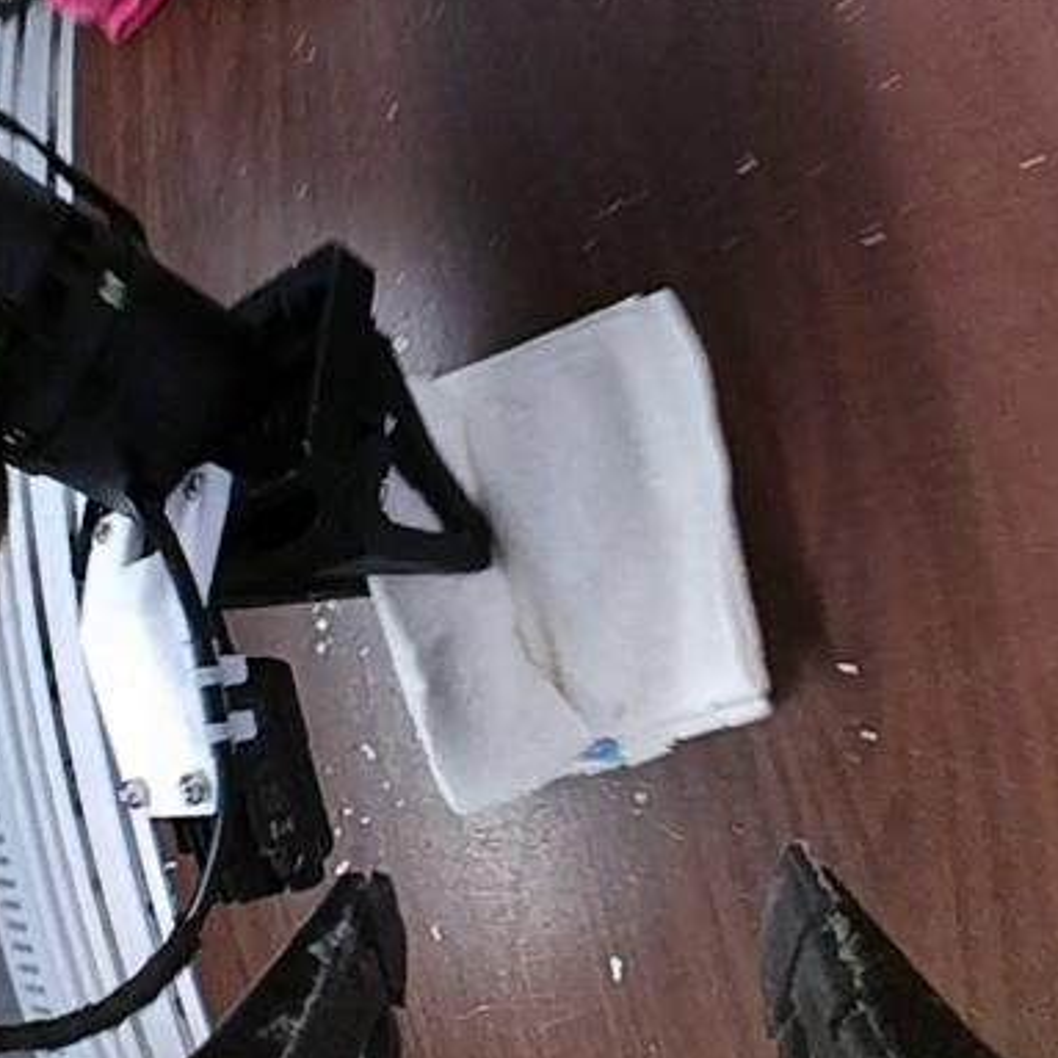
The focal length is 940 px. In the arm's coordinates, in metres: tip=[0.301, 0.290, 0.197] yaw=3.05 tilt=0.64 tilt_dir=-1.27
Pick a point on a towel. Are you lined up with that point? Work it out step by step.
Towel: pixel (606, 645)
Going straight down, the gripper lands at: (753, 705)
Offset right in the picture ≈ -0.042 m
Offset up in the picture ≈ 0.018 m
Picture right, in the arm's axes = (cos(yaw), sin(yaw)) = (cos(3.05), sin(3.05)) = (-0.996, 0.091)
Picture up, in the arm's axes = (-sin(yaw), cos(yaw)) = (-0.091, -0.996)
Move = offset right * picture right + offset up * picture up = -0.042 * (-0.996, 0.091) + 0.018 * (-0.091, -0.996) = (0.040, -0.022) m
Target = tip + move = (0.301, 0.290) + (0.040, -0.022) = (0.341, 0.268) m
Length of the move = sqrt(0.040^2 + (-0.022)^2) = 0.046 m
Lined up (within 0.02 m)? 0.046 >= 0.02, so no
